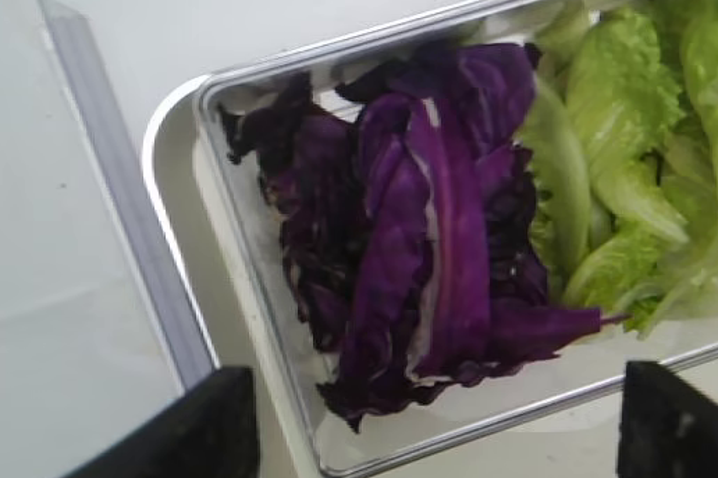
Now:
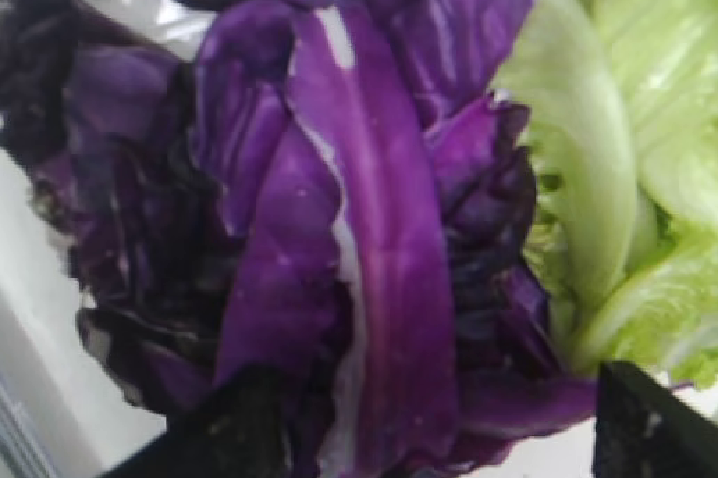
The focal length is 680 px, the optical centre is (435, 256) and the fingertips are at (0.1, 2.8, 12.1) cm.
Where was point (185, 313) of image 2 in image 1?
[340, 261]
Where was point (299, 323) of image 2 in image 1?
[403, 263]
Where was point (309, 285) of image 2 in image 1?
[410, 242]
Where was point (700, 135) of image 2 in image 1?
[626, 166]
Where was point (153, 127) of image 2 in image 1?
[335, 156]
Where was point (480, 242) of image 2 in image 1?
[504, 221]
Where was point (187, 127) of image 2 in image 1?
[352, 156]
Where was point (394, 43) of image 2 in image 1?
[460, 116]
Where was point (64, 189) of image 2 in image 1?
[286, 189]
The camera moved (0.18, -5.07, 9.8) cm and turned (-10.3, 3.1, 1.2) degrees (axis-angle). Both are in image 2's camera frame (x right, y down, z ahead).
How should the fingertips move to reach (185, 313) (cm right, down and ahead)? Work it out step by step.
Same point in image 1: (340, 261)
Lens distortion: small
Corrected for the turn = (340, 261) rotated by (10.3, -3.1, -1.2) degrees = (299, 139)
Shift in y = 139 - 313 = -174 px
Pixels from centre = 139 - 256 = -117 px
Depth = (focal length × move down - pixels from centre × move ahead) / shift = (680 × (-5.07) - (-117) × 9.8) / (-174) = (-3447.6 - (-1146.6)) / (-174) = -2301 / (-174) = 13.2 cm
Right of the camera = (x - centre x) × depth / focal length = (185 - 435) × 13.2 / 680 = -4.9 cm
Down from the camera = (y - centre y) × depth / focal length = (313 - 256) × 13.2 / 680 = 1.1 cm
From the fingertips = (right, down, depth) - fingertips = (-4.9, 1.1, 13.2) - (0.1, 2.8, 12.1) = (-5.0, -1.7, 1.1) cm
Between the fingers? no
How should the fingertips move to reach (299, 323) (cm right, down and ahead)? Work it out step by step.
Same point in image 1: (403, 263)
Lens distortion: small
Corrected for the turn = (403, 263) rotated by (10.3, -3.1, -1.2) degrees = (364, 140)
Shift in y = 140 - 323 = -183 px
Pixels from centre = 140 - 256 = -116 px
Depth = (focal length × move down - pixels from centre × move ahead) / shift = (680 × (-5.07) - (-116) × 9.8) / (-183) = (-3447.6 - (-1136.8)) / (-183) = -2310.8 / (-183) = 12.6 cm
Right of the camera = (x - centre x) × depth / focal length = (299 - 435) × 12.6 / 680 = -2.5 cm
Down from the camera = (y - centre y) × depth / focal length = (323 - 256) × 12.6 / 680 = 1.2 cm
From the fingertips = (right, down, depth) - fingertips = (-2.5, 1.2, 12.6) - (0.1, 2.8, 12.1) = (-2.6, -1.6, 0.5) cm
Between the fingers? maybe
